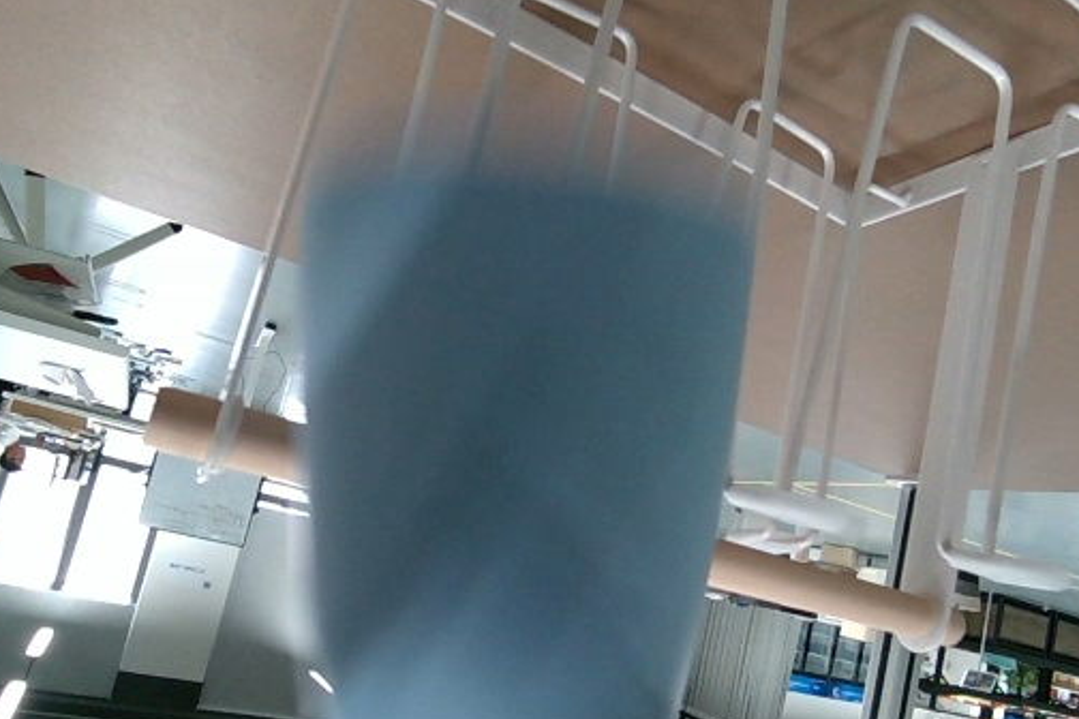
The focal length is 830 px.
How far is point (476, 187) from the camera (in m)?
0.132
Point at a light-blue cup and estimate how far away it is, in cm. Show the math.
Position in the image: (527, 343)
Edge pixels: (315, 549), (709, 549)
Span in the image = 709 - 315 = 394 px
True span ≈ 6.3 cm
Distance = focal length * true span / span in the image = 830 * 6.3 / 394 = 13.3 cm
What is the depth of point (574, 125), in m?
0.328
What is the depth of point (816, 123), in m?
0.302
